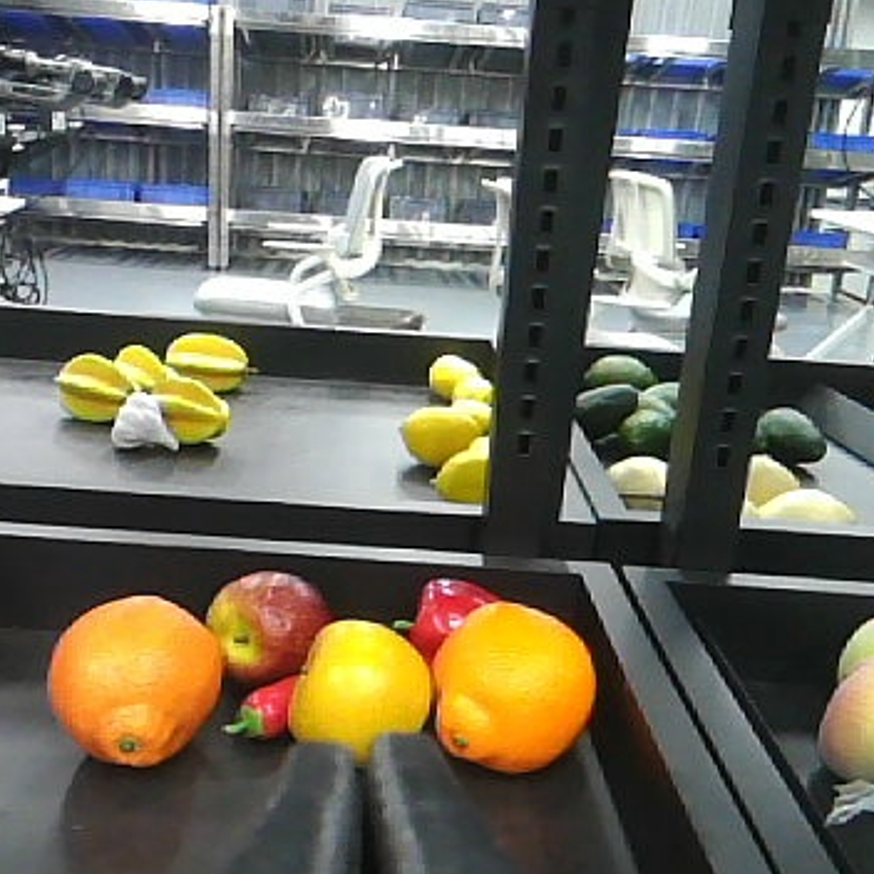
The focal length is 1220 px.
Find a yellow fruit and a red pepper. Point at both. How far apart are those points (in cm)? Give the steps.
Yellow fruit: pixel (366, 689), depth ≈ 66.1 cm
Red pepper: pixel (266, 708), depth ≈ 70.9 cm
Gap across the image ≈ 6.0 cm
Depth gap = 70.9 - 66.1 = 4.8 cm
Straight-line distance = √(gap across the image² + depth gap²) = √(6.0² + 4.8²) = 7.7 cm
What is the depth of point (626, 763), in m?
0.659
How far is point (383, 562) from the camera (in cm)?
83.0
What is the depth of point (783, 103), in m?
0.751
